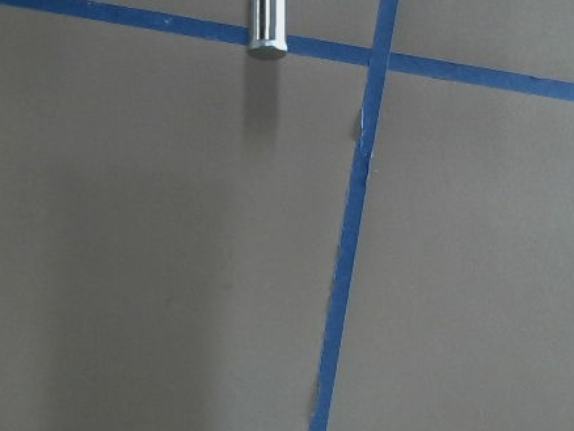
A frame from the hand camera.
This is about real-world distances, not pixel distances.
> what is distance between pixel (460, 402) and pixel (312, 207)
5.4 inches
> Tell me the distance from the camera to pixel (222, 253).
I'd say 13.1 inches.
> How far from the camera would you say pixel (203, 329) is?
Close to 13.2 inches.
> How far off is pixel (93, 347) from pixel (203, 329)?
Straight line: 2.4 inches.
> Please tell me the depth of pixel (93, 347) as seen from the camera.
Estimated at 13.2 inches.
